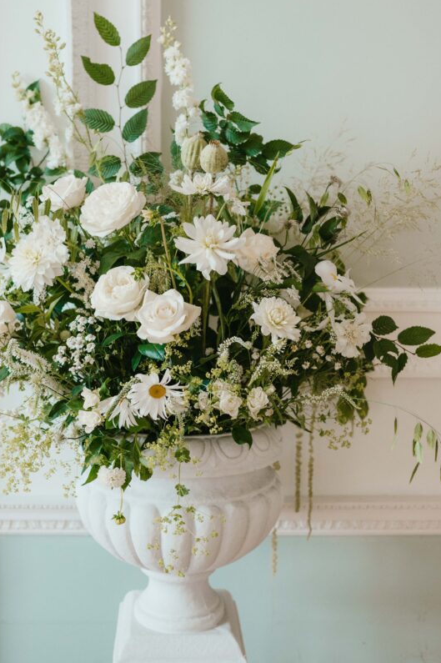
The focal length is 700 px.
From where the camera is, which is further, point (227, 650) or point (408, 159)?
point (408, 159)

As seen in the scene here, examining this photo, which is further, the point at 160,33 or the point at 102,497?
the point at 160,33

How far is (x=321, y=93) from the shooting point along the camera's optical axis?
162 centimetres

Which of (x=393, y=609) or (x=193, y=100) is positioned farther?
(x=393, y=609)

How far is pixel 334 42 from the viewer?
161 centimetres

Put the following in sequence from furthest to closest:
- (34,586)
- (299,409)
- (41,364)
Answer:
(34,586)
(299,409)
(41,364)

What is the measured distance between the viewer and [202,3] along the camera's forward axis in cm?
158

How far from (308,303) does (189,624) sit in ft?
2.22

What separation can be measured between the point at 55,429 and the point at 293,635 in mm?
914

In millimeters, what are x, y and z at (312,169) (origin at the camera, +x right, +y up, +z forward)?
(211, 374, 1618)

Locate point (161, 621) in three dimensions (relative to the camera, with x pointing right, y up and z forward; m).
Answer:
(-0.12, -0.57, 1.38)

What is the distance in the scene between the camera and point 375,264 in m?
1.67

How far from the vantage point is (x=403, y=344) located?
1544mm

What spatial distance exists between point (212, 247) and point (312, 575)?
101 centimetres

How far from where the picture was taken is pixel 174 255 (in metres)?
1.22

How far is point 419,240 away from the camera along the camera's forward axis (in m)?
1.68

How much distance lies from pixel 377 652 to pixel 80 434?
103cm

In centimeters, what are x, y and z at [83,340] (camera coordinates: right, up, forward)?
(-23, -2, 119)

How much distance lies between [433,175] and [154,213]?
31.9 inches

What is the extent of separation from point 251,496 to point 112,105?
0.90 metres

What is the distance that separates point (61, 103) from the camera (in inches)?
53.2

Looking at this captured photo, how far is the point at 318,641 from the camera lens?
1784mm

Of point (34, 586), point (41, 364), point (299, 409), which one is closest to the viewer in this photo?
point (41, 364)
